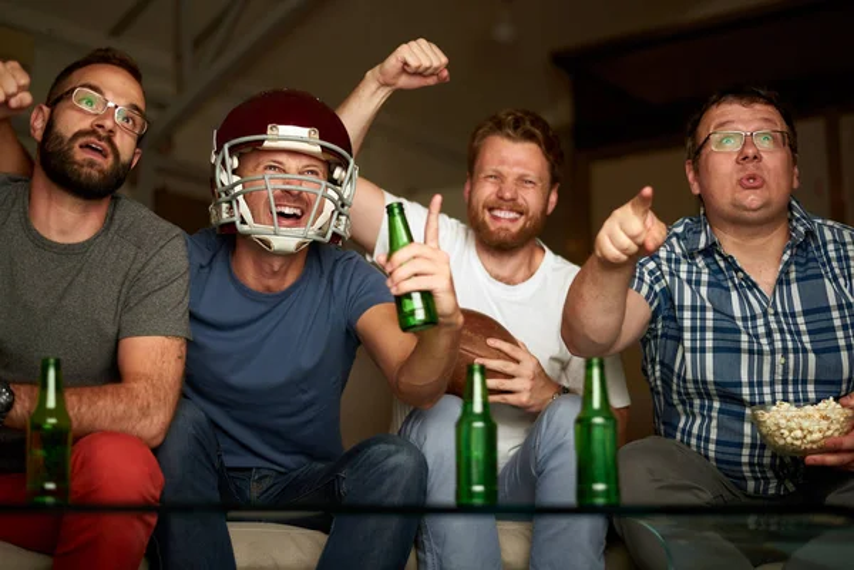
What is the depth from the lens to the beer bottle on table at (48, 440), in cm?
164.9
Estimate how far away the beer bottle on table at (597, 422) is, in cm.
159.4
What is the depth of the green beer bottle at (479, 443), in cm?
165.2
